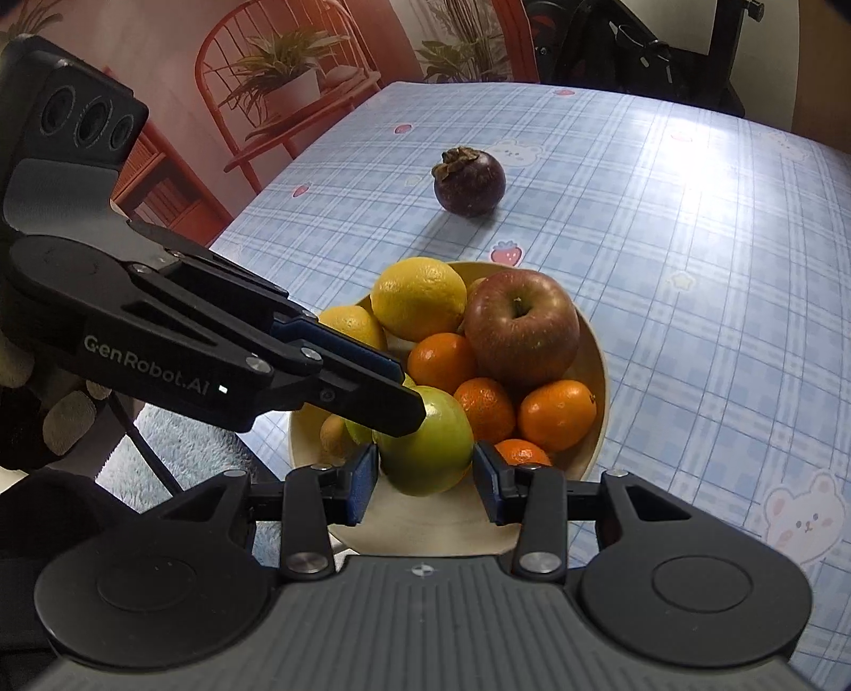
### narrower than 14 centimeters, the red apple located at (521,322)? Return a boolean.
true

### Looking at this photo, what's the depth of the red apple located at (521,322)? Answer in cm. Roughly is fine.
19

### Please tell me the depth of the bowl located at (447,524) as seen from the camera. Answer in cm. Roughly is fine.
20

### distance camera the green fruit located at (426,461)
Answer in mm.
132

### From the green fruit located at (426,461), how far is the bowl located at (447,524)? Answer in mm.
85

